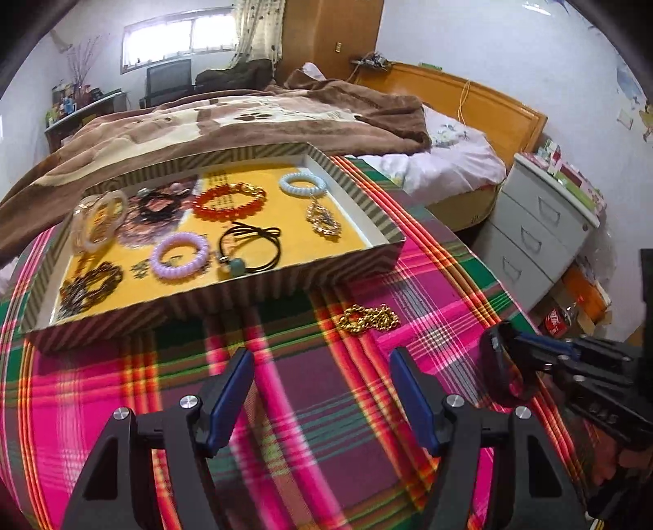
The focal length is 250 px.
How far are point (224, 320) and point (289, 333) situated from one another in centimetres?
4.5

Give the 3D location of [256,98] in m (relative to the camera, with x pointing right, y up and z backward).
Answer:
(-0.392, 1.093, -1.124)

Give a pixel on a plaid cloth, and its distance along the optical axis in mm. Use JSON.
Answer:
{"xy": [429, 285], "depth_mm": 204}

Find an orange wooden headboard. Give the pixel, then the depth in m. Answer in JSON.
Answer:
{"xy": [482, 97], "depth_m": 0.847}

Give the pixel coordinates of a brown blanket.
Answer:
[229, 122]

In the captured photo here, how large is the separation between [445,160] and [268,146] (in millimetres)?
612

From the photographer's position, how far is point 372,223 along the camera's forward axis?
221mm

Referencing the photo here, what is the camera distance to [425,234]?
0.841 feet

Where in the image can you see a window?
(179,36)

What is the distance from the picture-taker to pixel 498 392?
11.9 cm

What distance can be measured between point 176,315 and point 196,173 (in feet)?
0.75

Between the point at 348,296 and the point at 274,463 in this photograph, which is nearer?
the point at 274,463

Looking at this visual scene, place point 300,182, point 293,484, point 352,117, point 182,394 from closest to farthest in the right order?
point 293,484
point 182,394
point 300,182
point 352,117

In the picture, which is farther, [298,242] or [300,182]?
[300,182]

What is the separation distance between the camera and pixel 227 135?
541 mm

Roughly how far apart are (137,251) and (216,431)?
19.6 centimetres

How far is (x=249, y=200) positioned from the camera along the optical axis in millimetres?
248

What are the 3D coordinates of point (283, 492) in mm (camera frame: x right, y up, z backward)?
(-21, -106, -95)

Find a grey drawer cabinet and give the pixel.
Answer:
(543, 224)

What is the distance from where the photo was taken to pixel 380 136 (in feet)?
2.30

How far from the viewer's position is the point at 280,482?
98 mm

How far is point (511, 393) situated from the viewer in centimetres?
11.4

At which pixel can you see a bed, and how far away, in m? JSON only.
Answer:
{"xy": [453, 162], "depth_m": 0.651}
